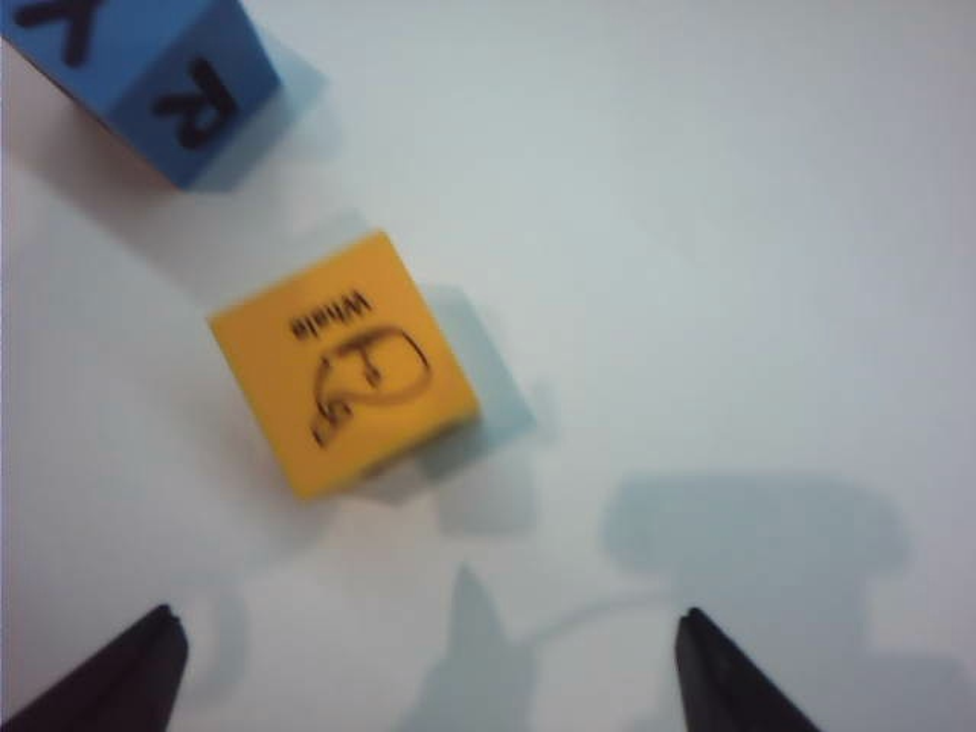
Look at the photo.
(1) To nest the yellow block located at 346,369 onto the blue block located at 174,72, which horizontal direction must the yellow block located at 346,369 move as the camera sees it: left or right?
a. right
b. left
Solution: b.
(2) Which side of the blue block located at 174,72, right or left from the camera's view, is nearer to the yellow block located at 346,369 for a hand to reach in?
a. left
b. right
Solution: b.
